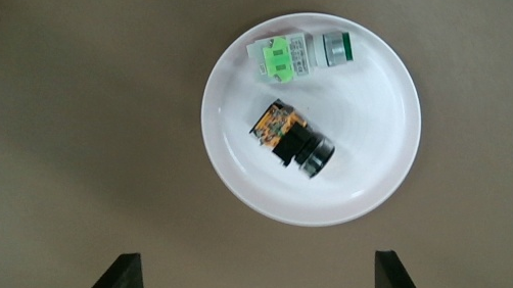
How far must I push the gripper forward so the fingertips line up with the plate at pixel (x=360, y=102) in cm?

About 17.6 centimetres

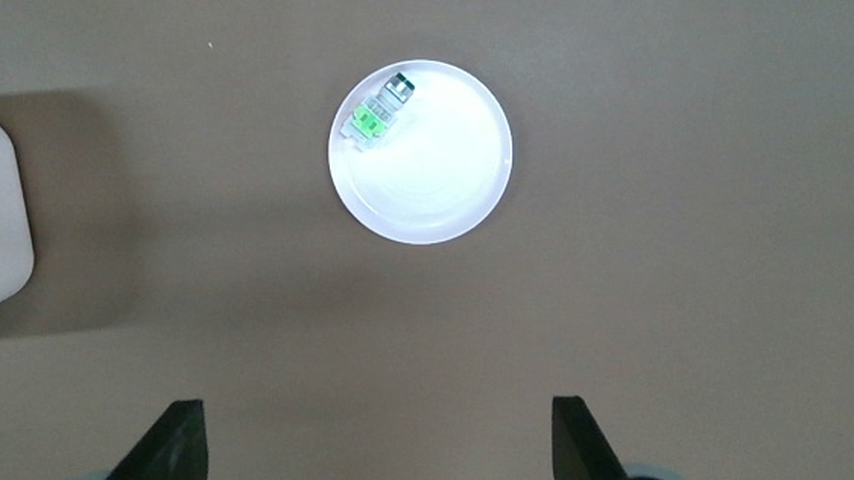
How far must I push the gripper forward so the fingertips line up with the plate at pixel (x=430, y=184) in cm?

About 44.6 centimetres

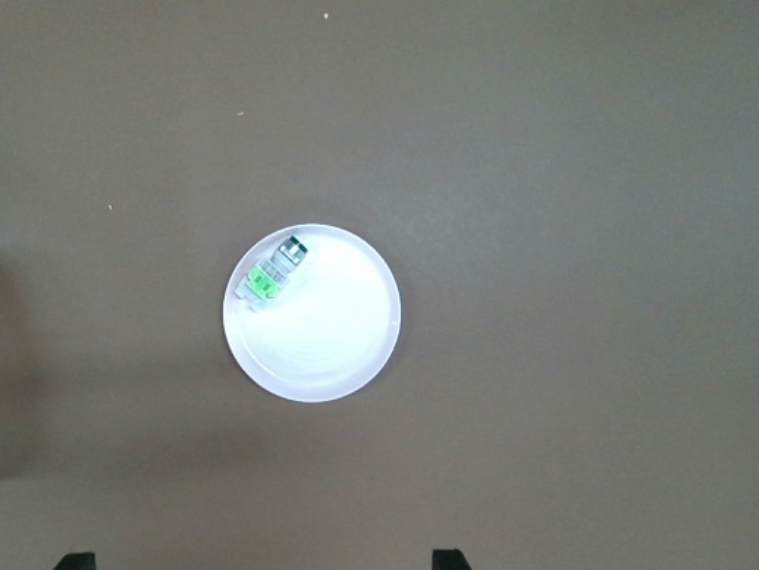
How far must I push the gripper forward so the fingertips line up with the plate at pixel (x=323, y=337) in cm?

About 44.6 centimetres

